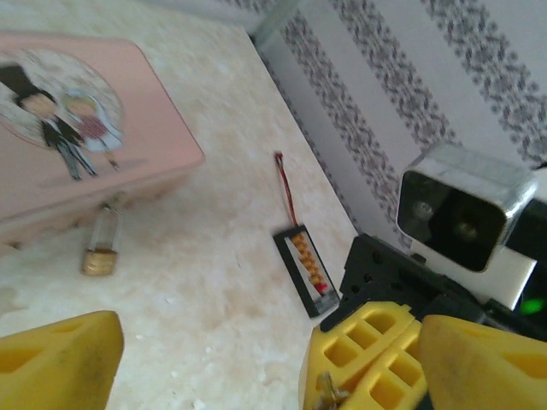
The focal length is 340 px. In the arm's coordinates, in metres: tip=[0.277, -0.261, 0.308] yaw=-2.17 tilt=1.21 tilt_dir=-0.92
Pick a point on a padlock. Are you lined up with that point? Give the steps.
Padlock: pixel (99, 248)
Spot straight below the gripper: (41, 407)
Gap right in the image ≈ -0.002 m
Gap up in the image ≈ 0.140 m
Image right, in the arm's axes = (cos(yaw), sin(yaw)) = (cos(-2.17), sin(-2.17)) = (-0.564, -0.826)
Image up, in the arm's axes = (-sin(yaw), cos(yaw)) = (0.826, -0.564)
Move = gap right · image right + gap up · image up = -0.002 · (-0.564, -0.826) + 0.140 · (0.826, -0.564) = (0.117, -0.077) m
Goal = tip + move = (0.277, -0.261) + (0.117, -0.077) = (0.394, -0.338) m
Distance to move = √(0.117² + (-0.077)²) = 0.140 m
Lined up (within 0.02 m)? 0.140 ≥ 0.02, so no
